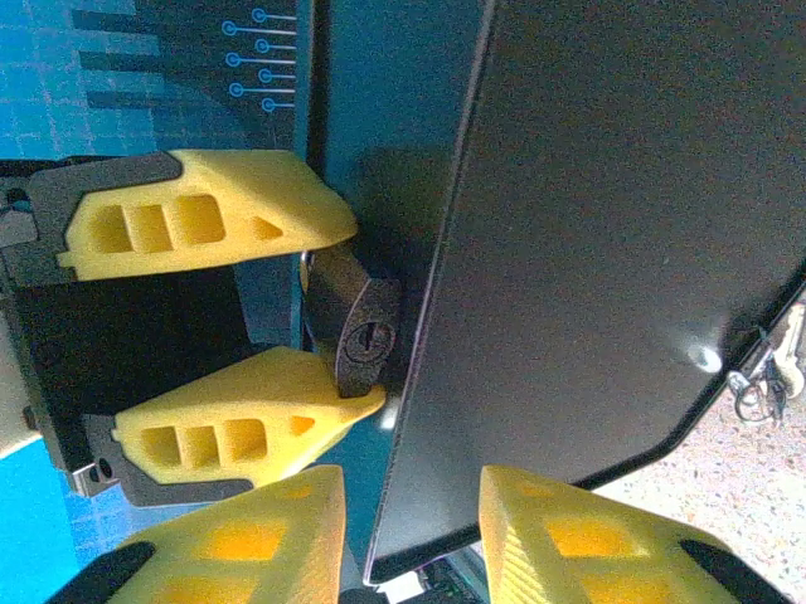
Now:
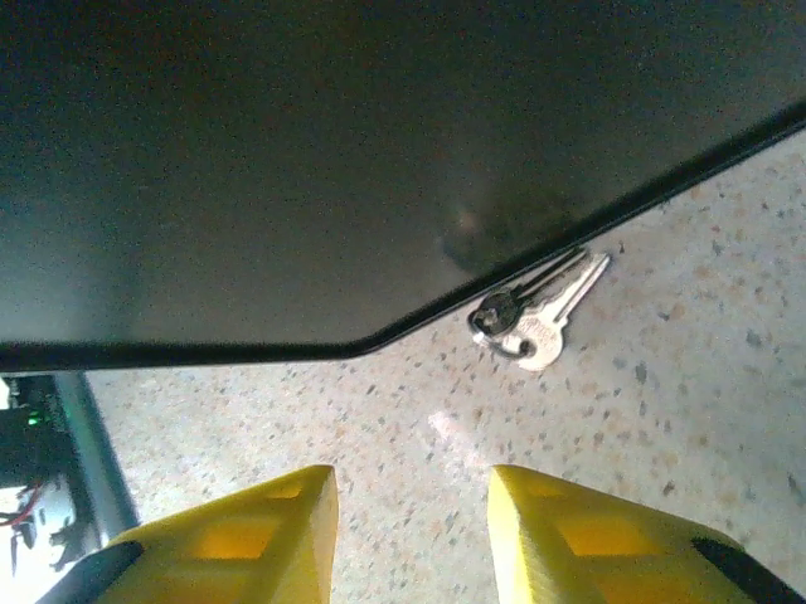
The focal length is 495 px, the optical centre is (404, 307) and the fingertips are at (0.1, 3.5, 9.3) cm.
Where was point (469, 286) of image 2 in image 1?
[722, 372]
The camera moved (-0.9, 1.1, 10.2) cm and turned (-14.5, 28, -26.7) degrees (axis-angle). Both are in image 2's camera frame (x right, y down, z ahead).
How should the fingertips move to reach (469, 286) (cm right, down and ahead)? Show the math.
In image 1: (722, 372)
Lens distortion: too large to triangulate
Estimated depth ≈ 16.0 cm
Right of the camera = (x - centre x) * depth / focal length = (469 - 404) * 16.0 / 495 = 2.1 cm
Down from the camera = (y - centre y) * depth / focal length = (286 - 307) * 16.0 / 495 = -0.7 cm
Offset = (right, down, depth) - fingertips = (2.1, -0.7, 16.0) - (0.1, 3.5, 9.3) = (2.0, -4.2, 6.7) cm
If I closed now, would that point be between the fingertips? no
